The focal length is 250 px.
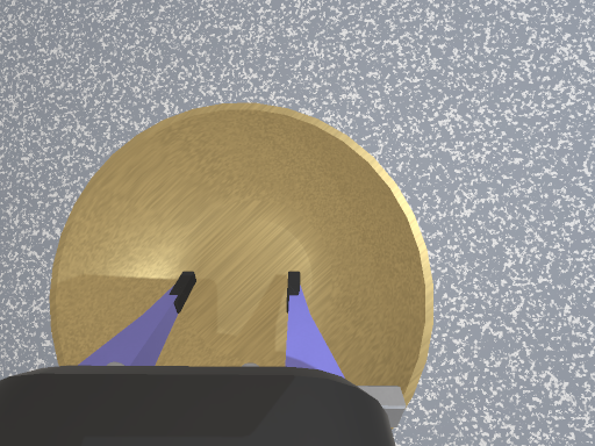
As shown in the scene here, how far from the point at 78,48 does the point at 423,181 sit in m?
0.237

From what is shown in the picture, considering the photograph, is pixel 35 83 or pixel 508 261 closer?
pixel 508 261

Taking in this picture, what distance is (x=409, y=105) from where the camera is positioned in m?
0.143

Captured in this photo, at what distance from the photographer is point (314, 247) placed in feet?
0.450

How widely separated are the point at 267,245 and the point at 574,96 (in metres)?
0.186

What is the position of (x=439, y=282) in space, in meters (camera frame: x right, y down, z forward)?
(0.077, 0.032, 0.134)

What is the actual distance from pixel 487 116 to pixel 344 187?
9.6 cm

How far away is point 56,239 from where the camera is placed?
156 mm

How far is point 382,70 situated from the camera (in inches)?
5.72

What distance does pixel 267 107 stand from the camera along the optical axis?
105 mm

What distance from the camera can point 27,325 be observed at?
0.154 m

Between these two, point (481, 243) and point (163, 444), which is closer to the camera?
point (163, 444)

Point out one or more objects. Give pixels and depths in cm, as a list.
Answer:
- bowl [242,246]: 14.1 cm

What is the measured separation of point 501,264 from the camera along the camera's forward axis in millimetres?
132

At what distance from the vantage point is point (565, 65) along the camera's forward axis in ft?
0.448

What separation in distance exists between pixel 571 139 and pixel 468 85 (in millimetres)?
61

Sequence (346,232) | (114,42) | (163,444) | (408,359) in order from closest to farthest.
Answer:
(163,444), (408,359), (346,232), (114,42)

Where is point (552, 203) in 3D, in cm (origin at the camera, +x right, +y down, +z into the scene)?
(13.6, -1.0, 13.2)
